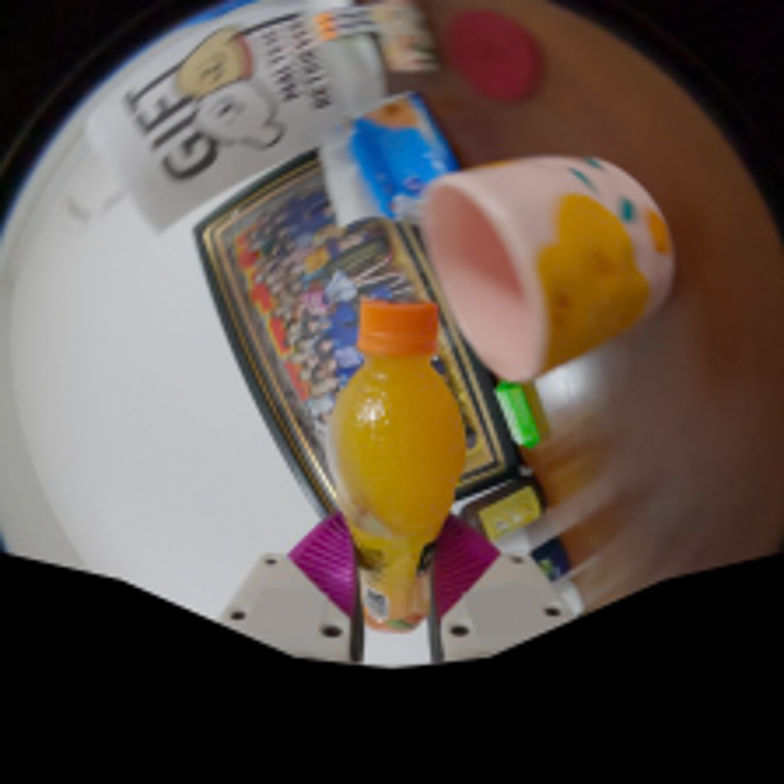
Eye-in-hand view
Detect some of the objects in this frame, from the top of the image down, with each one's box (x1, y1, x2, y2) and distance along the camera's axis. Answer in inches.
- blue snack package: [350, 94, 458, 220], 8.9 in
- framed picture: [196, 154, 518, 514], 17.0 in
- pink cup: [424, 158, 676, 382], 2.9 in
- green plastic object: [494, 382, 542, 448], 13.9 in
- yellow small box: [480, 486, 542, 539], 15.5 in
- blue snack package: [532, 539, 570, 581], 14.3 in

